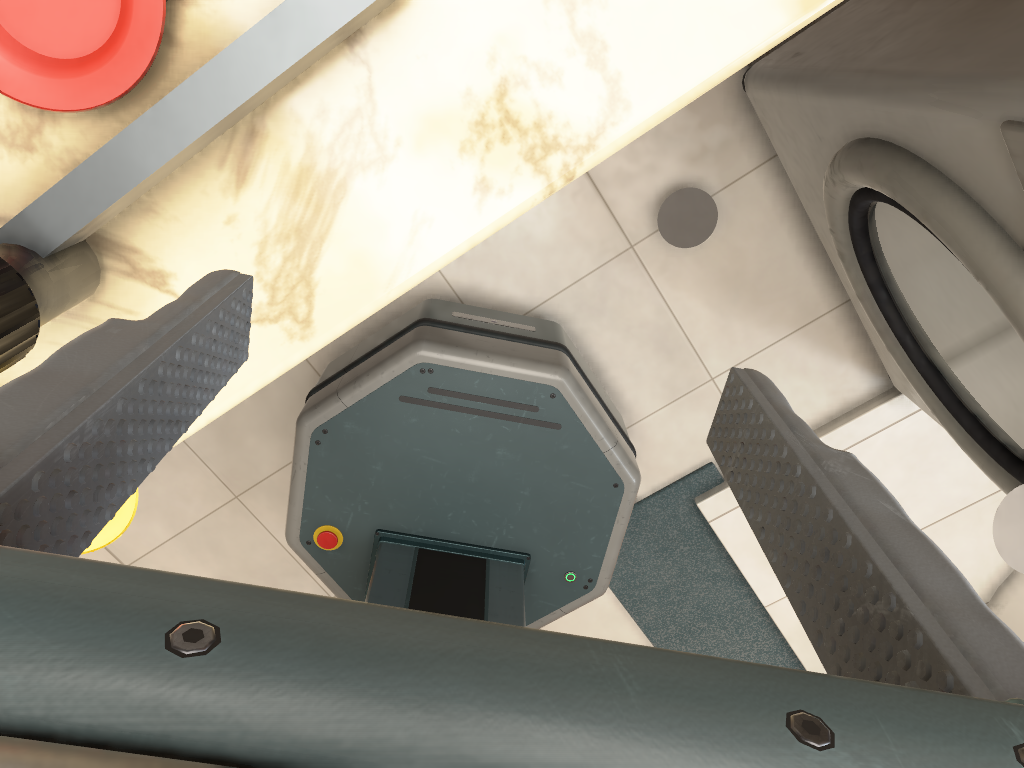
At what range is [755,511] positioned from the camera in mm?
175

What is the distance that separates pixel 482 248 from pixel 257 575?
2.733 ft

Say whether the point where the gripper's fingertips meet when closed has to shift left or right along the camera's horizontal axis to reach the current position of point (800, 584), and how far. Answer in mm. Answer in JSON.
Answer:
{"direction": "right", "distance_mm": 63}

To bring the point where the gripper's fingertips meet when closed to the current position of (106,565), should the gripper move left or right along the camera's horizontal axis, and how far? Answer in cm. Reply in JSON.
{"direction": "left", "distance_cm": 3.4}

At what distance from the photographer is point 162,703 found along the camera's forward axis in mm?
62

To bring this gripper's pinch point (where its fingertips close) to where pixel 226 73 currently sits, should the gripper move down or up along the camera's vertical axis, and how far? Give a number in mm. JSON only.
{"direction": "up", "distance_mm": 135}

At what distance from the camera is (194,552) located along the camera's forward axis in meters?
1.56

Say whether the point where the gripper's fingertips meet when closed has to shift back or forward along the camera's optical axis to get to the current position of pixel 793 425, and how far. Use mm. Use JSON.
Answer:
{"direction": "back", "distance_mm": 33}

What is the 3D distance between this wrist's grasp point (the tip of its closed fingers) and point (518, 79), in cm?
23.6

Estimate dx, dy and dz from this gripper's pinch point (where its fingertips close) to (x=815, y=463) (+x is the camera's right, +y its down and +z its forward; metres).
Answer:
(0.069, 0.023, -0.048)

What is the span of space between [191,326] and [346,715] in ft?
0.38

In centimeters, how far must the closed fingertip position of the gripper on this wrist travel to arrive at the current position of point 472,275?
114.1

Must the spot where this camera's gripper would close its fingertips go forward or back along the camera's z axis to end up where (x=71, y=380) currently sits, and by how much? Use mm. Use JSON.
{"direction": "back", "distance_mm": 81}

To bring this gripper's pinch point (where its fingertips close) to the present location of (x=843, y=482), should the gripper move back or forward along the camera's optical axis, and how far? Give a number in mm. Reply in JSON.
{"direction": "back", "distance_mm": 57}

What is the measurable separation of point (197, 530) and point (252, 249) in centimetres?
126.9

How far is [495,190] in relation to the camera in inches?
16.21

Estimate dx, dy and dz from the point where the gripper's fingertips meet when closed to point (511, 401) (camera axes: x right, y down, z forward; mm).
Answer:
(5, 32, 936)

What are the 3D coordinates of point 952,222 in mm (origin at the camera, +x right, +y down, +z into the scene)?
(400, -147, 693)

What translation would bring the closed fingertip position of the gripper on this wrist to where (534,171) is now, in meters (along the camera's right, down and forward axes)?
(0.018, -0.108, 0.200)

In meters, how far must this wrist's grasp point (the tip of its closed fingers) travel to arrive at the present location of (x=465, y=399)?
0.94
